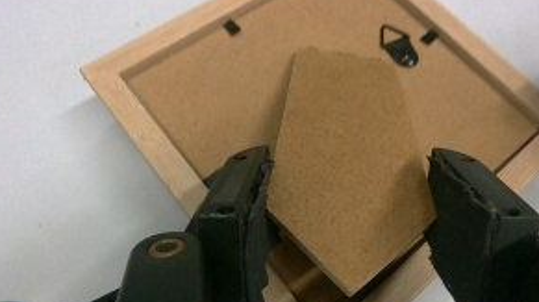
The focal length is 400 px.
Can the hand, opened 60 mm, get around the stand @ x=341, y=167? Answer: yep
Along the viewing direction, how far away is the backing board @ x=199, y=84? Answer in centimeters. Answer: The estimated depth of the backing board @ x=199, y=84 from the camera is 13.5 cm.
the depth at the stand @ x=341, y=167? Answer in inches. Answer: Along the camera's viewing axis, the stand @ x=341, y=167 is 3.7 in out.
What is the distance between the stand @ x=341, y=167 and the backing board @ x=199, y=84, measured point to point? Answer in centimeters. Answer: The estimated distance from the backing board @ x=199, y=84 to the stand @ x=341, y=167 is 6.7 cm.
